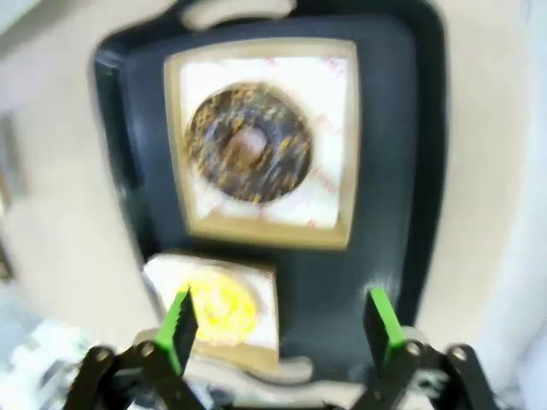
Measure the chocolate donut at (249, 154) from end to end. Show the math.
True size ≈ 9.2 cm
Endpoints: (199, 106), (304, 179)
Apparent size = √((304 − 199)² + (179 − 106)²) = 128 px
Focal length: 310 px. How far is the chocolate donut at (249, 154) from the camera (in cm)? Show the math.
Distance from the camera = focal length × true size / apparent size = 310 × 9.2 / 128 = 22.3 cm
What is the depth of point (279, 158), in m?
0.214
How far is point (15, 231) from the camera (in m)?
0.448
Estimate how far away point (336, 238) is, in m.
0.258
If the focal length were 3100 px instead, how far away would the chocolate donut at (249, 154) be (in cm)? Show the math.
Distance from the camera = focal length × true size / apparent size = 3100 × 9.2 / 128 = 222.8 cm
